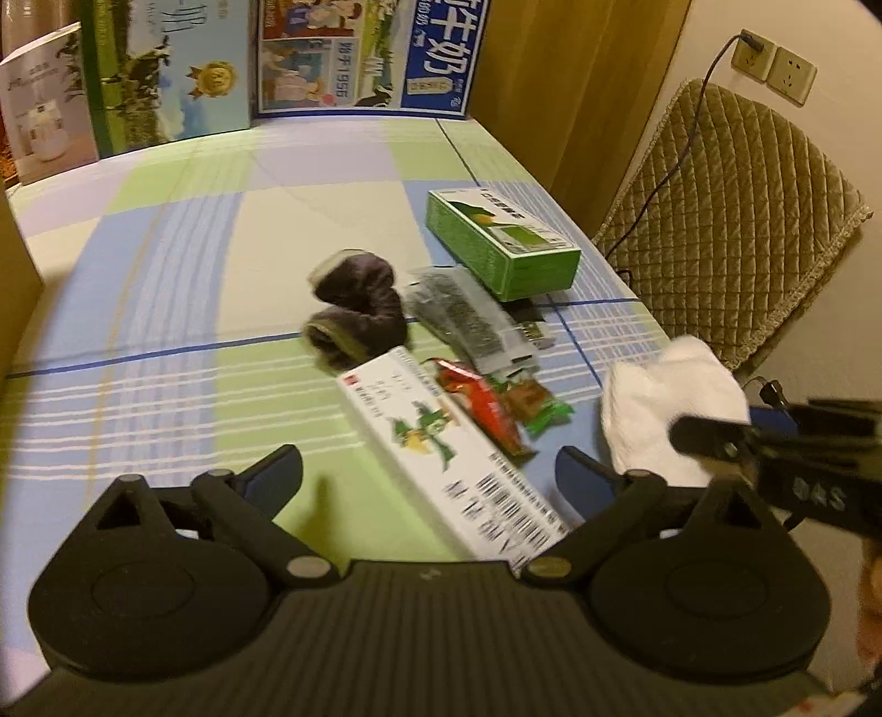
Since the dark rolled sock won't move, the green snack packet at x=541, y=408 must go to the left in the image to meet it.
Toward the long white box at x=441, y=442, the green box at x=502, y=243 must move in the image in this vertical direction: down.
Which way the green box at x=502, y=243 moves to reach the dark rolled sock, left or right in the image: left.
